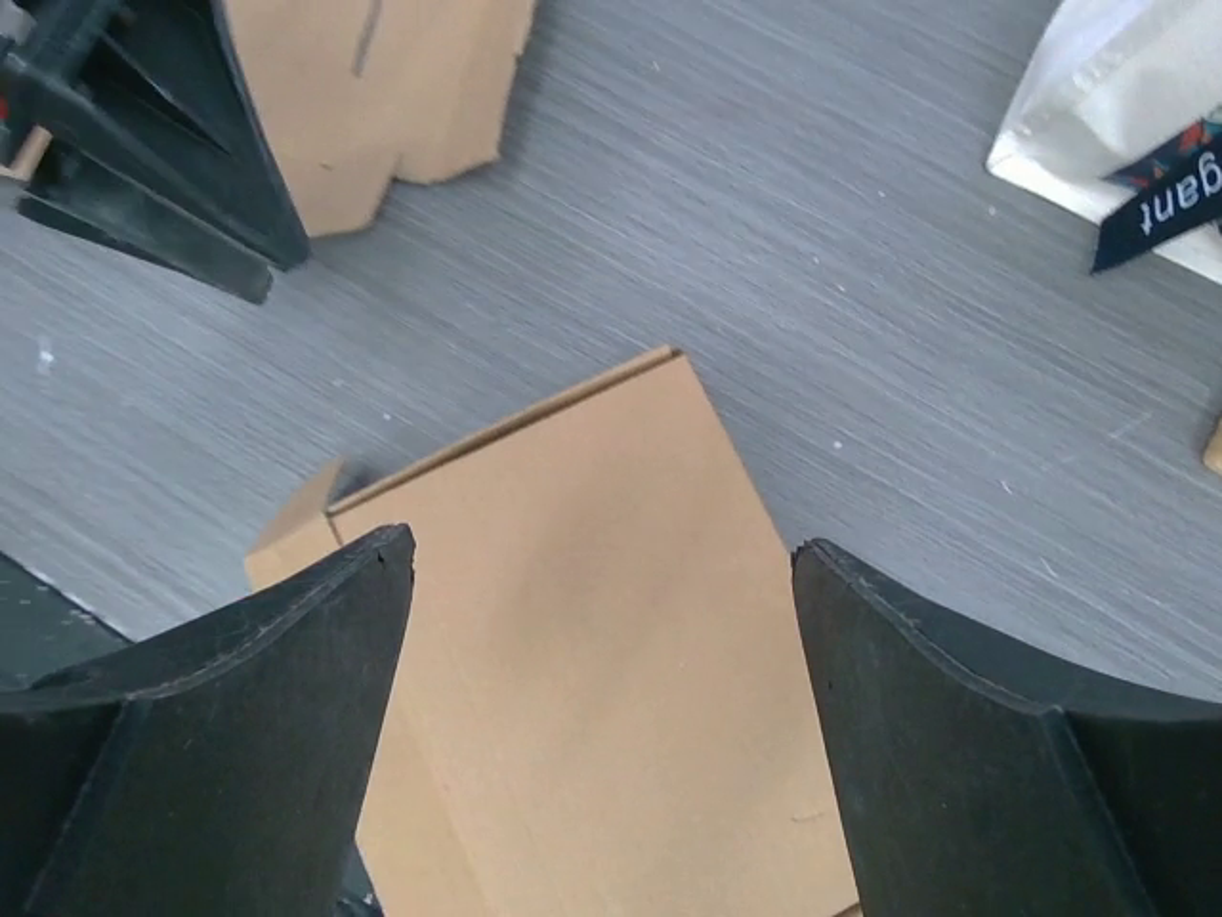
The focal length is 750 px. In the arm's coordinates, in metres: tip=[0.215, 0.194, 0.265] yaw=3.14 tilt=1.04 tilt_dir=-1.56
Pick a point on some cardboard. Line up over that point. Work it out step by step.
Cardboard: pixel (600, 746)
Spot straight below the gripper: (613, 570)
Gap right in the image ≈ -0.005 m
Gap up in the image ≈ -0.078 m
Image right, in the arm's axes = (cos(yaw), sin(yaw)) = (cos(3.14), sin(3.14)) = (-1.000, 0.002)
Image up, in the arm's axes = (-sin(yaw), cos(yaw)) = (-0.002, -1.000)
Move = gap right × image right + gap up × image up = -0.005 × (-1.000, 0.002) + (-0.078) × (-0.002, -1.000) = (0.005, 0.078) m
Goal = tip + move = (0.215, 0.194) + (0.005, 0.078) = (0.220, 0.272) m
Distance to move = √(0.005² + 0.078²) = 0.078 m
Lined up to begin with (within 0.02 m)? 0.078 ≥ 0.02, so no
